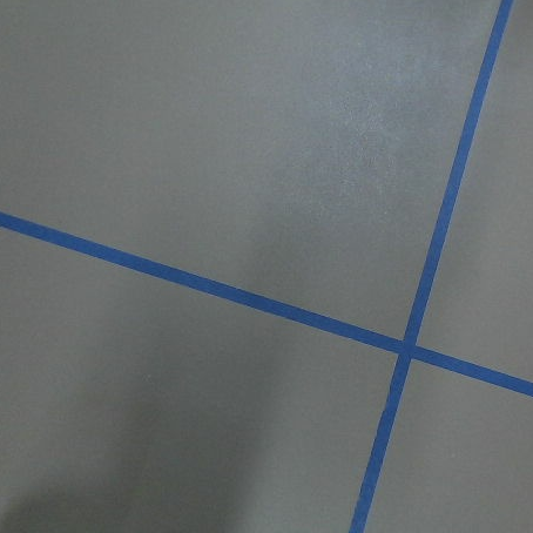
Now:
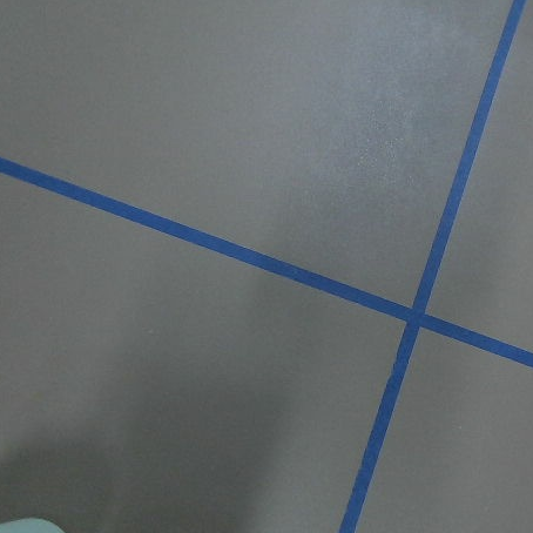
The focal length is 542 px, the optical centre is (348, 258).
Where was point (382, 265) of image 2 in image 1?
[372, 300]
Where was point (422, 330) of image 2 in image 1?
[413, 362]
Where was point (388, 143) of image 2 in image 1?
[373, 178]
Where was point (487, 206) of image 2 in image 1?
[473, 235]
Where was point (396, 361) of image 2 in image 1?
[389, 393]
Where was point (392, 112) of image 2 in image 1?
[377, 146]
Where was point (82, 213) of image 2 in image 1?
[75, 261]
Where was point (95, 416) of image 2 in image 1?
[97, 462]
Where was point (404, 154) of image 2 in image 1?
[390, 188]
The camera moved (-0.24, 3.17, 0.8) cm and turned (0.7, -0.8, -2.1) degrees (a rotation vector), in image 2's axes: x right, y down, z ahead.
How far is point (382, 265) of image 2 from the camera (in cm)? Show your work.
Same point in image 1: (372, 300)
Lens distortion: small
Corrected for the turn = (372, 300) rotated by (-0.7, 0.8, 2.1) degrees = (378, 308)
Parallax in y = 308 - 265 = 43 px
Pixels from centre = 308 - 258 = 50 px
Depth = (focal length * move down - pixels from centre * move ahead) / parallax = (542 * 3.17 - 50 * 0.8) / 43 = (1718.14 - 40) / 43 = 1678.14 / 43 = 39.0 cm
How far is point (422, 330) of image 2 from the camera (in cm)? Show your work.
Same point in image 1: (413, 362)
Lens distortion: small
Corrected for the turn = (413, 362) rotated by (-0.7, 0.8, 2.1) degrees = (417, 372)
Parallax in y = 372 - 330 = 42 px
Pixels from centre = 372 - 258 = 114 px
Depth = (focal length * move down - pixels from centre * move ahead) / parallax = (542 * 3.17 - 114 * 0.8) / 42 = (1718.14 - 91.2) / 42 = 1626.94 / 42 = 38.7 cm
